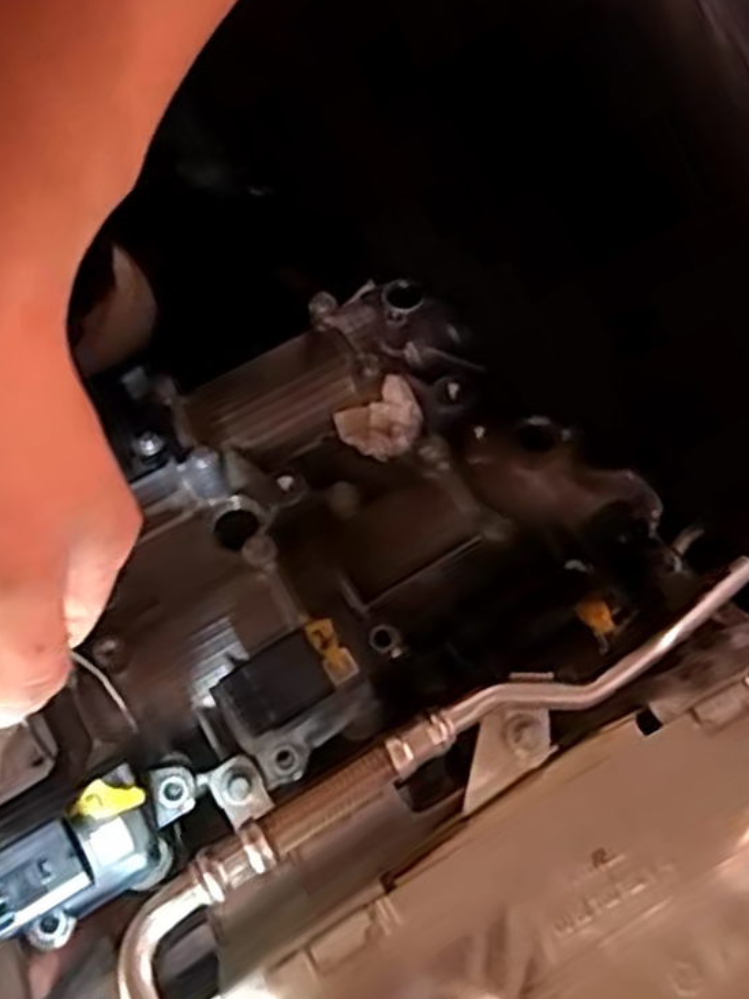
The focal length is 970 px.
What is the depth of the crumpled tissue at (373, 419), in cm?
47.0
